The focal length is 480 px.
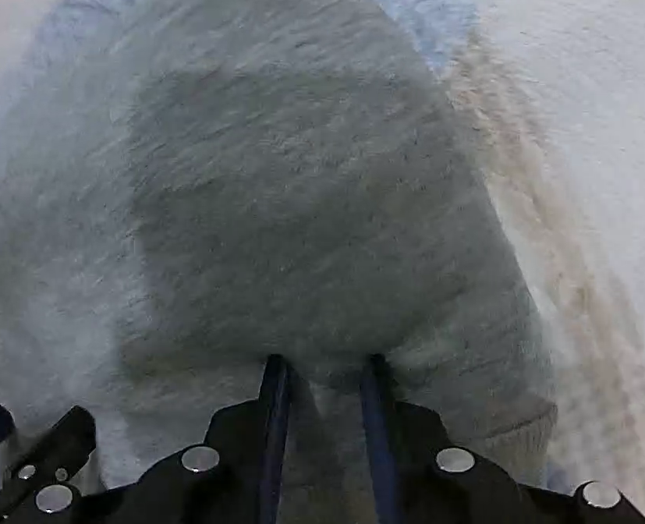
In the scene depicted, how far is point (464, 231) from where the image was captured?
0.146 m

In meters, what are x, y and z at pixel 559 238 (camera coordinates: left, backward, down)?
(-0.082, -0.152, -0.008)

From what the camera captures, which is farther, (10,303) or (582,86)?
(10,303)

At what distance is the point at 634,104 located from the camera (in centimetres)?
13.8

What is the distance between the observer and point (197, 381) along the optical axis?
15.5 centimetres

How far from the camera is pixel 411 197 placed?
0.471ft

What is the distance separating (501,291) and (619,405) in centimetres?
6.6

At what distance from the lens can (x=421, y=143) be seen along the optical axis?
0.476 feet

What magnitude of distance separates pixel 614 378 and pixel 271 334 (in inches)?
4.76

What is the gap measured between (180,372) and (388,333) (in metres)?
0.072

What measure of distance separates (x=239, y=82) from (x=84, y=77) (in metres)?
0.067

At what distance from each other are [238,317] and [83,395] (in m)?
0.083

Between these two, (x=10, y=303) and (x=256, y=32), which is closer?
(x=256, y=32)

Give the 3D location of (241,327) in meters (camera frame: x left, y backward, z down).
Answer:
(0.025, -0.149, 0.021)

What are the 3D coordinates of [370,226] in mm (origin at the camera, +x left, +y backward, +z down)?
(-14, -143, -11)

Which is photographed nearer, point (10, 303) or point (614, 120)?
point (614, 120)

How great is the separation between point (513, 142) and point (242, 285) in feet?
0.343

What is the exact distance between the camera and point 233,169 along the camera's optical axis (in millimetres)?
147

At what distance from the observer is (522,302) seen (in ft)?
0.486

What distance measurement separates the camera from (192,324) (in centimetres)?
15.3

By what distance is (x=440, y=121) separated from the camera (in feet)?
0.481
